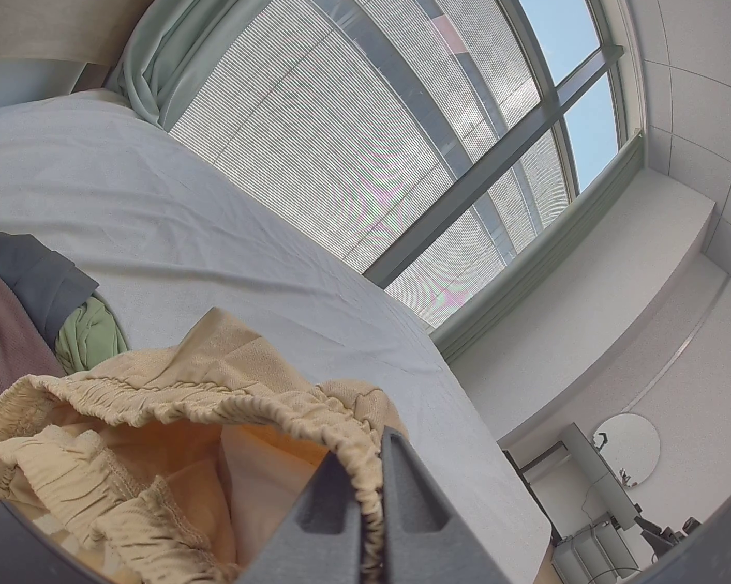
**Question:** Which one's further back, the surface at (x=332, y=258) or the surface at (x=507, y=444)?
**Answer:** surface at (x=507, y=444)

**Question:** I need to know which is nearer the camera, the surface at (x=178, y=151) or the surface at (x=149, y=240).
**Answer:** surface at (x=149, y=240)

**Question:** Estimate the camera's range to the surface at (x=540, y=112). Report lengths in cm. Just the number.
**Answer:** 129

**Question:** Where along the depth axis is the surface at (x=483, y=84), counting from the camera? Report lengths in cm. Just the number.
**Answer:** 112

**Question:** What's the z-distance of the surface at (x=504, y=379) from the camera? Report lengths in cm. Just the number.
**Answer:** 192

